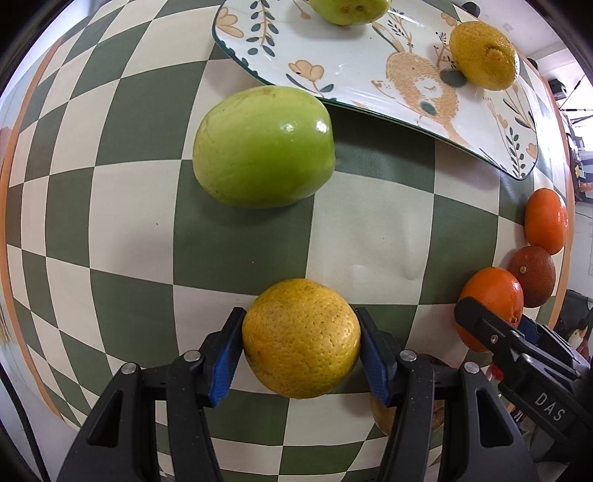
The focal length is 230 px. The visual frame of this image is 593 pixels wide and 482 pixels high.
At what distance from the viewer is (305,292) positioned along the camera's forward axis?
10.3cm

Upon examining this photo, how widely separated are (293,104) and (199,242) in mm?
88

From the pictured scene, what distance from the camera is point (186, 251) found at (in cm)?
12.0

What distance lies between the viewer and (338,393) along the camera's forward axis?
0.476 ft

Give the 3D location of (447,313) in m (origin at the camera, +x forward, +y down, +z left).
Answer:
(0.142, 0.048, -0.114)

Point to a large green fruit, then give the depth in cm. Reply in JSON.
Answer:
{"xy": [263, 147], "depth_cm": 7.7}

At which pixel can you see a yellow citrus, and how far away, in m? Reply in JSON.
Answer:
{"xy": [301, 337], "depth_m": 0.086}

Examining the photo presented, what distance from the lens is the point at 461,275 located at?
0.454ft

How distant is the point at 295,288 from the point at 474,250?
0.141m

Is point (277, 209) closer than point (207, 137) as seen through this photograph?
No

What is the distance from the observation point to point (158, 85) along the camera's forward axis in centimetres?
10.0

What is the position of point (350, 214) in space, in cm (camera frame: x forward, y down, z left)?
(12.4, -2.1, -2.9)

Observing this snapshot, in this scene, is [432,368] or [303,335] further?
[303,335]

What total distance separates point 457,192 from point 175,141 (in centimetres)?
18.8

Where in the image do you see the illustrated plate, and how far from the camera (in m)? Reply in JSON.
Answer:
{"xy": [356, 71], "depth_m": 0.102}

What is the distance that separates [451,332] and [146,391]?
20.2cm

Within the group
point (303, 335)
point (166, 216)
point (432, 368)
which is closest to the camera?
point (432, 368)

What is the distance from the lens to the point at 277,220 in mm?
122

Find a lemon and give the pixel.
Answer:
(484,56)

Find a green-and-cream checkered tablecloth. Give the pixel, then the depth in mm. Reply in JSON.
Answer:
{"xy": [122, 208], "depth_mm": 112}

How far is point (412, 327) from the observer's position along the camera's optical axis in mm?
141

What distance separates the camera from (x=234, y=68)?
0.104m
